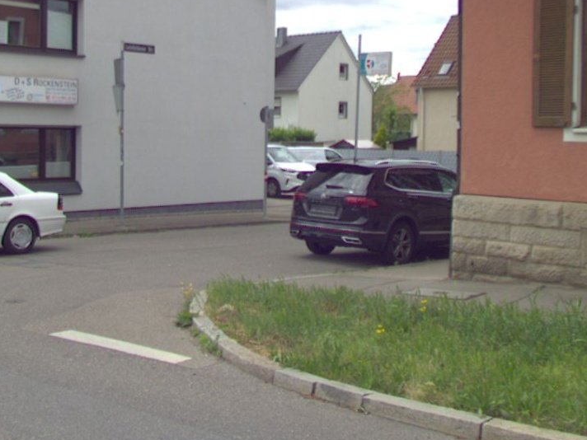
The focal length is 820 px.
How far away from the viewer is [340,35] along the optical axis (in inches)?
2268

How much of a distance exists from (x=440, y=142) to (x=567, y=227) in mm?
34841

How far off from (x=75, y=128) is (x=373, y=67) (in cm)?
1383

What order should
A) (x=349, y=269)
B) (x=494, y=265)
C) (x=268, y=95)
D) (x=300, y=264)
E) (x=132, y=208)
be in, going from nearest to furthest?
(x=494, y=265)
(x=349, y=269)
(x=300, y=264)
(x=132, y=208)
(x=268, y=95)

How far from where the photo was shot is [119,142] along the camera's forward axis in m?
20.1

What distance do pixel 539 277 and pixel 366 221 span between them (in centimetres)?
355

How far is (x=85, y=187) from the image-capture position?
19417mm

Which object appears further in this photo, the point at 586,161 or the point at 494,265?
the point at 494,265

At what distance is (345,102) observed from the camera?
5896cm

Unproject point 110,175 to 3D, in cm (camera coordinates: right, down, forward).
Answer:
(-453, -107, 1995)

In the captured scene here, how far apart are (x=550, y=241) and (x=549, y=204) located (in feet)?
1.28

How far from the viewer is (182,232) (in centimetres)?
1813

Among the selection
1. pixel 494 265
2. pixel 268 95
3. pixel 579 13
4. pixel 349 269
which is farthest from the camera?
pixel 268 95

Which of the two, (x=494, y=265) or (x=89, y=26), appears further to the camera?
(x=89, y=26)

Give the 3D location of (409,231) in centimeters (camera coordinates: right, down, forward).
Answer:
(180, 16, 1364)

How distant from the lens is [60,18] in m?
18.9

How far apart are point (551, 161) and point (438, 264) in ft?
10.1

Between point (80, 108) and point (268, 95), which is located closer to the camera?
point (80, 108)

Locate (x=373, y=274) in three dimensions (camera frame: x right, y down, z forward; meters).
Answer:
(0.98, 0.66, 10.80)

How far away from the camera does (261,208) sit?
24278mm

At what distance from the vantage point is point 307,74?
5494cm

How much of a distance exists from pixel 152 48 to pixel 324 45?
39.1 m

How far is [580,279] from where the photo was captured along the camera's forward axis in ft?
31.3
